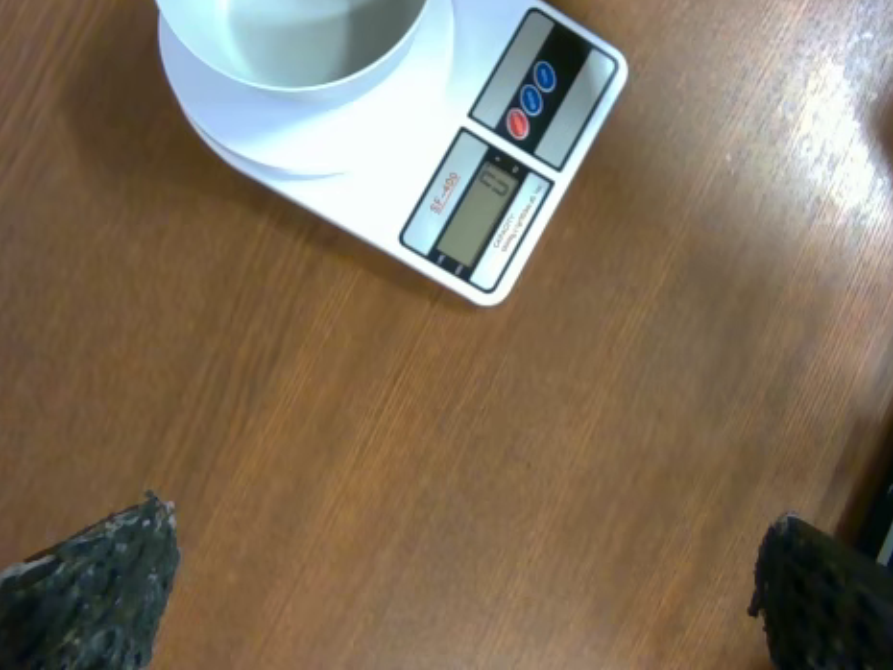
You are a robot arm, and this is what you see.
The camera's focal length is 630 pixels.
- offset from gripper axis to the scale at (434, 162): 2 centimetres left, then 1 centimetre up.
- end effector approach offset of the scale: 25 centimetres.
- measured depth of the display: 32 centimetres.
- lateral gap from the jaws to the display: 1 centimetre right.
